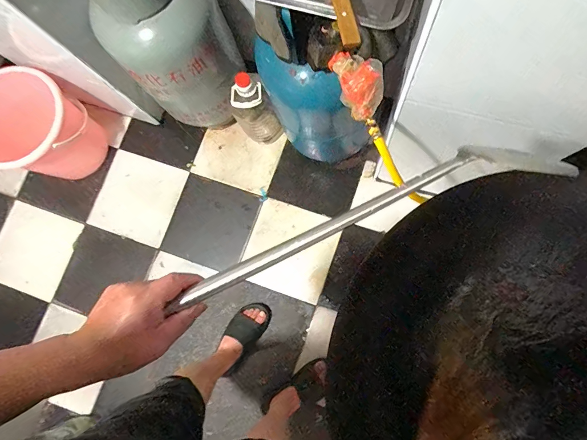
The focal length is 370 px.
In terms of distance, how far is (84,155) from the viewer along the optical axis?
5.499ft

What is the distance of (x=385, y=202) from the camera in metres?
0.385

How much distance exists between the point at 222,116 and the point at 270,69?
318mm

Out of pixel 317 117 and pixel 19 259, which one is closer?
pixel 317 117

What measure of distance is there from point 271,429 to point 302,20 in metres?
1.157

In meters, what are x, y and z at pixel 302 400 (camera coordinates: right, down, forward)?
(0.031, 0.594, 1.206)

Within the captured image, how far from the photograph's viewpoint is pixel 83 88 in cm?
137.4

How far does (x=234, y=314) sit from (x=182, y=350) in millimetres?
204

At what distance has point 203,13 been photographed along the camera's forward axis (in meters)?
0.991

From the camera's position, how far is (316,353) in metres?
1.226

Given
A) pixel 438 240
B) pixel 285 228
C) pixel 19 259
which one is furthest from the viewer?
pixel 19 259

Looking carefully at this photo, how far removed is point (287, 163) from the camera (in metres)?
1.327

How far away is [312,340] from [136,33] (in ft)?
3.354

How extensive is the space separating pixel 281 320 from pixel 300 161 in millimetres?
559

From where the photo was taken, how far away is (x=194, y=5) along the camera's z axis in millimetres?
956

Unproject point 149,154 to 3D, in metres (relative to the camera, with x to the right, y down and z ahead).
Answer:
(-0.529, -0.241, 1.404)

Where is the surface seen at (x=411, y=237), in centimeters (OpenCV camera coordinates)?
(39.6, 6.0, 119.5)

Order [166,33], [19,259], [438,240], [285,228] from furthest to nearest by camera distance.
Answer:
[19,259] > [285,228] > [438,240] > [166,33]

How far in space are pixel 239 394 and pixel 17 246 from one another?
992mm

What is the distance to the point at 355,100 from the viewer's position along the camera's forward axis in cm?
68.7

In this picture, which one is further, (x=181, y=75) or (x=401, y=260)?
(x=401, y=260)

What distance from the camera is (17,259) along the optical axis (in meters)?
1.446

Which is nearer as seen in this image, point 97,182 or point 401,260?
point 401,260
